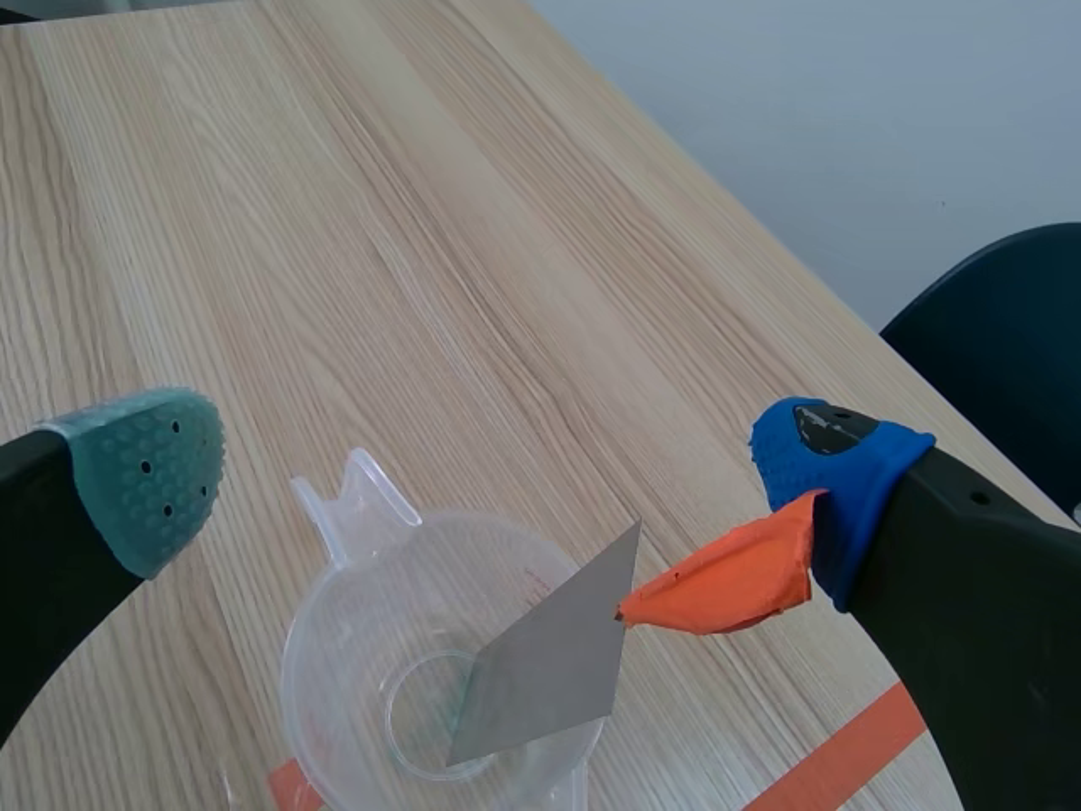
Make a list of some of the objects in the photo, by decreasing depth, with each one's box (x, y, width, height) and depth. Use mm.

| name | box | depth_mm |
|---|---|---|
| dark chair | [882, 223, 199, 297] | 409 |
| clear plastic measuring cup | [280, 449, 323, 362] | 274 |

